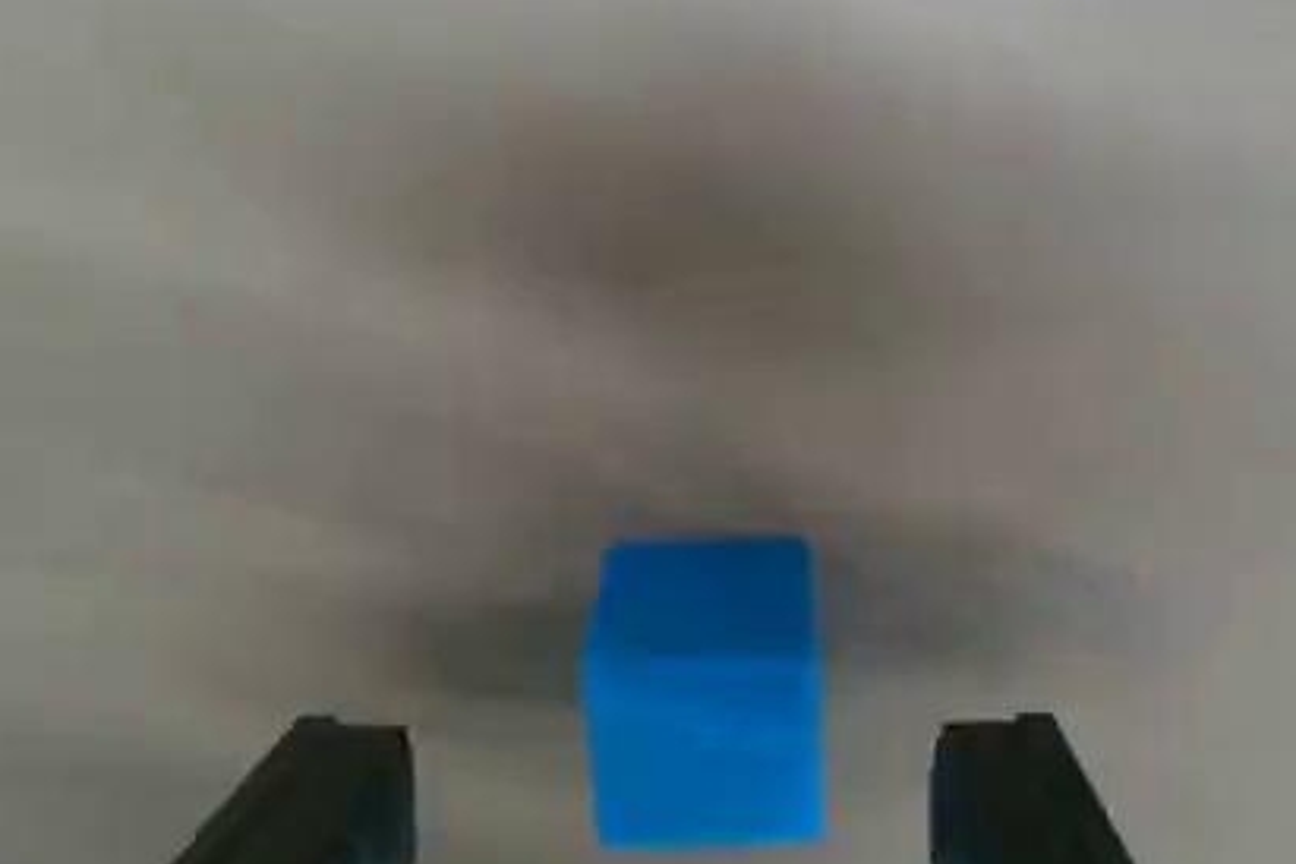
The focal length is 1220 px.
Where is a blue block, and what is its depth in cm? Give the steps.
Position in the image: (711, 692)
Edges: (696, 541), (707, 850)
Size in the image = √((707 - 696)² + (850 - 541)²) = 309 px
Physical size ≈ 4.8 cm
Depth = focal length · physical size / size in the image = 1220 · 4.8 / 309 = 19.0 cm
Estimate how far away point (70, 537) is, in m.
0.205
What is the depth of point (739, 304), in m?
0.192
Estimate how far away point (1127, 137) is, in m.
0.183
